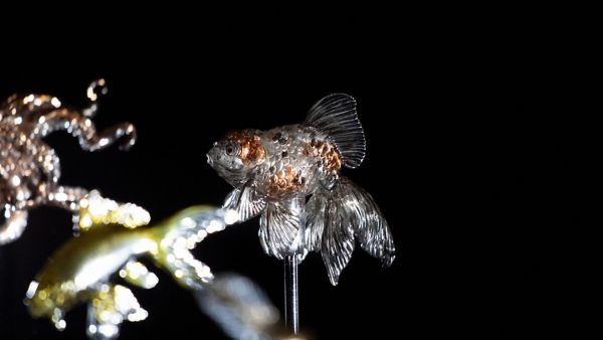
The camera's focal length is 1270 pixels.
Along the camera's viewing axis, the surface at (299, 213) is 0.571 m out.
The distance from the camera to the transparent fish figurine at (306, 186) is 0.562 m.
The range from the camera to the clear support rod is 0.593 m.
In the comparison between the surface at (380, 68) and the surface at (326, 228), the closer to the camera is the surface at (326, 228).
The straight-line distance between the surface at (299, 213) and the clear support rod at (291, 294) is 0.044 m.
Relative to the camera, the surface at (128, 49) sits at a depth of 0.673 m.
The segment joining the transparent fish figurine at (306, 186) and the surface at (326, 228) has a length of 0.025 m.
